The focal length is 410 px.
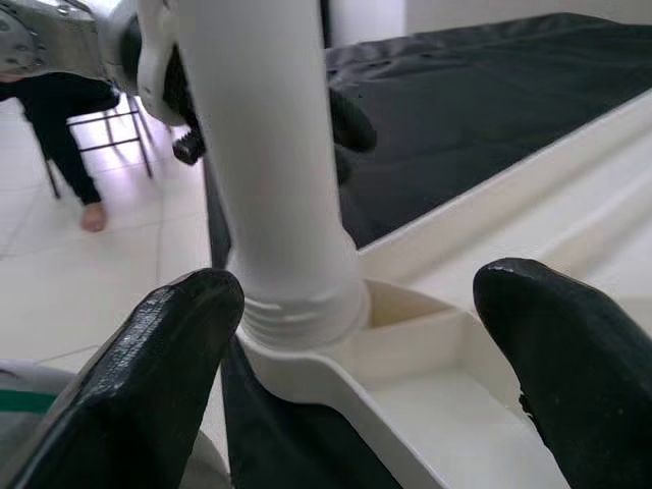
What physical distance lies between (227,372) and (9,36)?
0.847ft

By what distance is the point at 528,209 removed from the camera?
0.29m

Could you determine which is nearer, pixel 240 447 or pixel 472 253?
pixel 240 447

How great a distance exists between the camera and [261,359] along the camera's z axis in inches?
7.53

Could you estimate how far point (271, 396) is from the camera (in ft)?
0.65

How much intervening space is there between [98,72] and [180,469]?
0.28 meters

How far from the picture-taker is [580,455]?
0.07 meters

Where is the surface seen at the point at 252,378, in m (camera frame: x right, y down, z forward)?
(-0.036, 0.068, 0.204)

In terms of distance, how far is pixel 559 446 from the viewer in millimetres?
71

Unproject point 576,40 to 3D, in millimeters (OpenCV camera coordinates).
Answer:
(541, -434, 860)

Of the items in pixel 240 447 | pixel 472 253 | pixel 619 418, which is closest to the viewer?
pixel 619 418

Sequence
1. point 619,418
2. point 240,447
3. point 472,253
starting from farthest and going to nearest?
point 472,253
point 240,447
point 619,418

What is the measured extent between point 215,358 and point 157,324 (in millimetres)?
18

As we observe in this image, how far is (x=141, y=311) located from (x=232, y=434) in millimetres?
131

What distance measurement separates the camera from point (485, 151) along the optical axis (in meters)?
0.40

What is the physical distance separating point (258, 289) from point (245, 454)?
0.235 feet

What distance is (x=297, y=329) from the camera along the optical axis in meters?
0.19

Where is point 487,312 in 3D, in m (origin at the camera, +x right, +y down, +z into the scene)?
(0.039, 0.016, 0.096)

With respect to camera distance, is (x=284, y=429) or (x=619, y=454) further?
(x=284, y=429)

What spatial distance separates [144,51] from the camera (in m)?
0.21

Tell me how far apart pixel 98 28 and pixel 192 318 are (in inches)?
9.92

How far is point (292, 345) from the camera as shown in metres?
0.19
